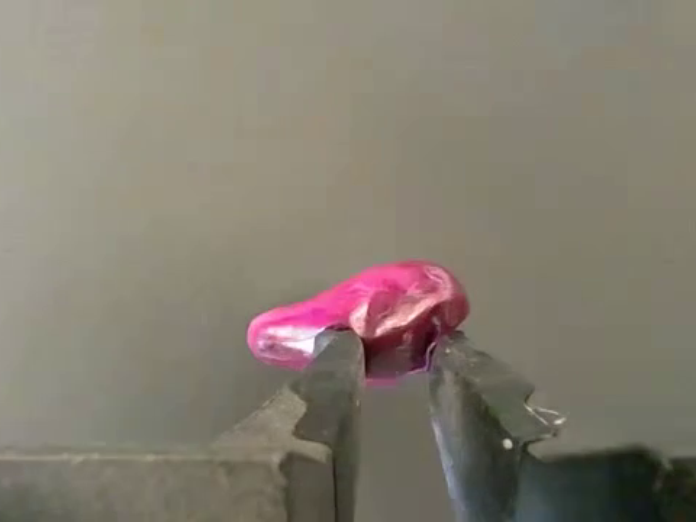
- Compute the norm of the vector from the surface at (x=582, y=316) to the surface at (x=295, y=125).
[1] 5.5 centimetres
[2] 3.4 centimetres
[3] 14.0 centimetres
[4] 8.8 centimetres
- [3] 14.0 centimetres
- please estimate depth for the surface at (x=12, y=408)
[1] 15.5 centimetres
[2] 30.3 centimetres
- [1] 15.5 centimetres
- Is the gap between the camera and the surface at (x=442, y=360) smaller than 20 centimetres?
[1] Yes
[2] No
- [1] Yes
